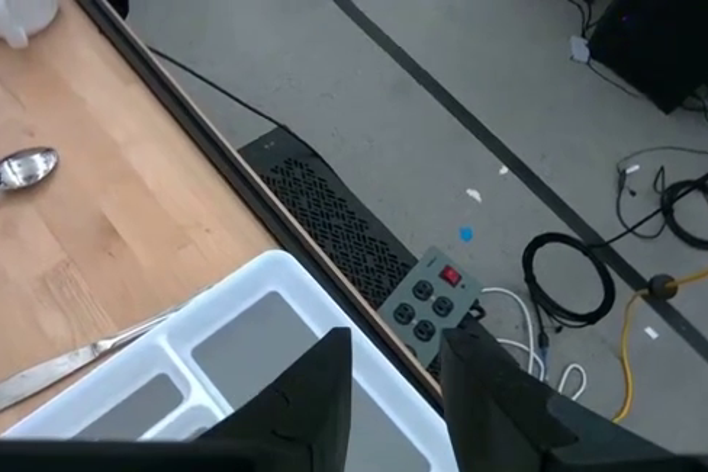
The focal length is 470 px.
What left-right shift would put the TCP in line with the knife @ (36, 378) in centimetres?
26.0 left
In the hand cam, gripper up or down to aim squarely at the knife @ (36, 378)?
down
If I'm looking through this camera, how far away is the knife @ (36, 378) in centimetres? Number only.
37.0
